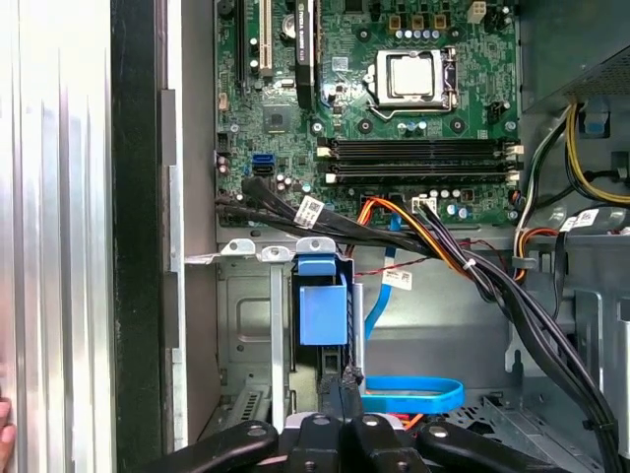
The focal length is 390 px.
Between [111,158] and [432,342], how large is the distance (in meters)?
0.280

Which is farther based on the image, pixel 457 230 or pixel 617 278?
pixel 457 230

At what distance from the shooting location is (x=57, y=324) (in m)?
0.328

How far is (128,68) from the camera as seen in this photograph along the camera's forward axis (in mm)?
155

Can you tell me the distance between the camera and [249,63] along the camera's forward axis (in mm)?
309

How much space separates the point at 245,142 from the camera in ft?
1.020

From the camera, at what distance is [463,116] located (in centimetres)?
31.4

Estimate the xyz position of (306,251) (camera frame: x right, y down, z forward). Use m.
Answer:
(-0.003, 0.004, 0.171)

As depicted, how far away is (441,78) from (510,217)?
0.124m

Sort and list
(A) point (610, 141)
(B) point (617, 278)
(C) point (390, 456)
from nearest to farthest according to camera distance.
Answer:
(C) point (390, 456) < (B) point (617, 278) < (A) point (610, 141)

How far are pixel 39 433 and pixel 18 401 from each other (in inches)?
1.28

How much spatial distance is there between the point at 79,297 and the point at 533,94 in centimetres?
40.9

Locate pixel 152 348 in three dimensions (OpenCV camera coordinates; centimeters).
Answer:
(-6.5, 4.3, 15.5)

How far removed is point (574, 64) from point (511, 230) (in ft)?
0.415

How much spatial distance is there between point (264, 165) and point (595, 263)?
0.233 meters

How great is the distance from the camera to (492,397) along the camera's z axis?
326mm

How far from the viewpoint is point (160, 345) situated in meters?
0.157

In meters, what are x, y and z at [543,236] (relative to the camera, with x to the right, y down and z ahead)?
(0.169, -0.004, 0.285)

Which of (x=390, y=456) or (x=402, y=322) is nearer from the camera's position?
(x=390, y=456)

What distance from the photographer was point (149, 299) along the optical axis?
6.10 inches

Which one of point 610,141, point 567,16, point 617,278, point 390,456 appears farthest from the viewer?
point 610,141

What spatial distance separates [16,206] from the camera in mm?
328
